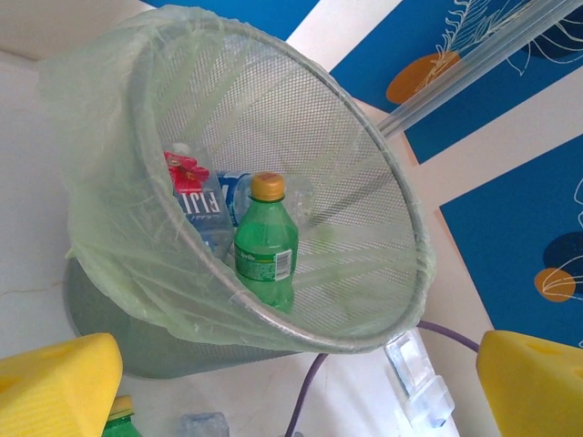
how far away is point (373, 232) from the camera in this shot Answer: 14.1 inches
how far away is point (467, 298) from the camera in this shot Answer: 29.5 inches
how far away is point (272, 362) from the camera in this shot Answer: 19.4 inches
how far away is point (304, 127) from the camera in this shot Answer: 14.7 inches
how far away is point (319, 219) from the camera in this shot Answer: 16.1 inches
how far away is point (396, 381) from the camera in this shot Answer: 25.3 inches
